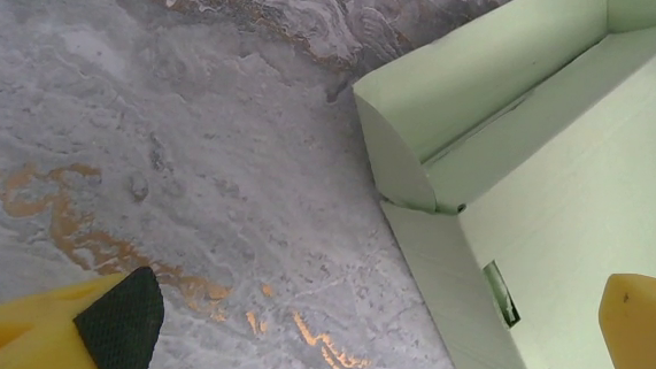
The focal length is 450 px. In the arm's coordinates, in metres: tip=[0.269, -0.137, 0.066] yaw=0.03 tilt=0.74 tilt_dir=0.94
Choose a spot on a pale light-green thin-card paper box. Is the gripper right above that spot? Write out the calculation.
Pale light-green thin-card paper box: at (549, 148)
Where the gripper would land: (292, 260)
Error right in the image ≈ 0.064 m
Error up in the image ≈ 0.033 m
Image right, in the arm's axes = (cos(yaw), sin(yaw)) = (cos(0.03), sin(0.03)) = (1.000, 0.030)
Image up, in the arm's axes = (-sin(yaw), cos(yaw)) = (-0.030, 1.000)
Move = error right * image right + error up * image up = 0.064 * (1.000, 0.030) + 0.033 * (-0.030, 1.000) = (0.063, 0.035) m
New position = tip + move = (0.269, -0.137) + (0.063, 0.035) = (0.332, -0.102) m
Distance to move = sqrt(0.063^2 + 0.035^2) = 0.072 m
Lined up (within 0.02 m)? 0.072 >= 0.02, so no
